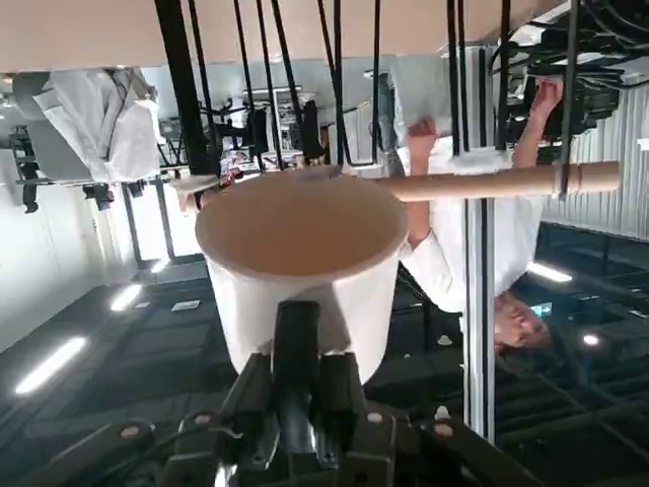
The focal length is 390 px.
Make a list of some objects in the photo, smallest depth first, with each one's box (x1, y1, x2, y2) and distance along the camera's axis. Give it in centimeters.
1. wooden rod: [372, 161, 620, 202]; 17.5 cm
2. gray chair: [13, 72, 92, 183]; 155.8 cm

